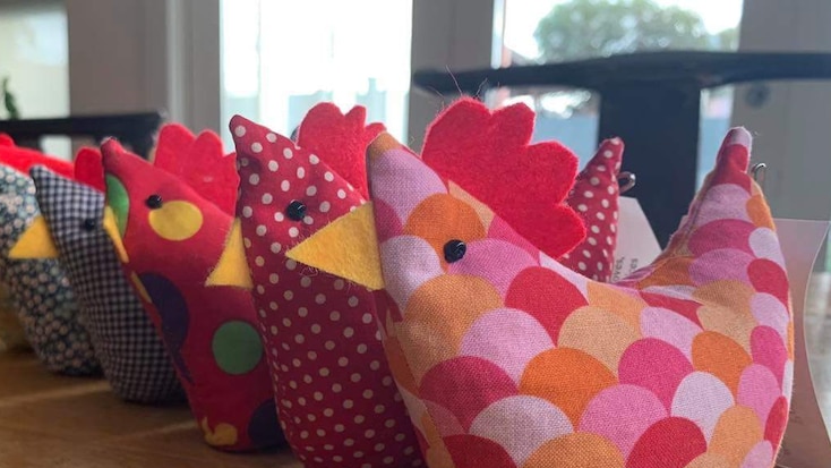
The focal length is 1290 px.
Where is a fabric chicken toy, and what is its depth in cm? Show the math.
Pixel: (585, 367)
Endpoints: (378, 296), (779, 435)
Size in pixels = sqrt((779 - 378)^2 + (435 - 296)^2) = 424 px
True size ≈ 10.5 cm
Distance = focal length * true size / size in pixels = 1290 * 10.5 / 424 = 31.9 cm
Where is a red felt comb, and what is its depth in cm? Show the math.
Pixel: (507, 170)
Endpoints: (443, 112), (583, 237)
Size in pixels = sqrt((583 - 443)^2 + (237 - 112)^2) = 188 px
True size ≈ 4.8 cm
Distance = focal length * true size / size in pixels = 1290 * 4.8 / 188 = 32.9 cm
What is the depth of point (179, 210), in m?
0.43
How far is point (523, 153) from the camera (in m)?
0.33
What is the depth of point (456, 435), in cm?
31.6
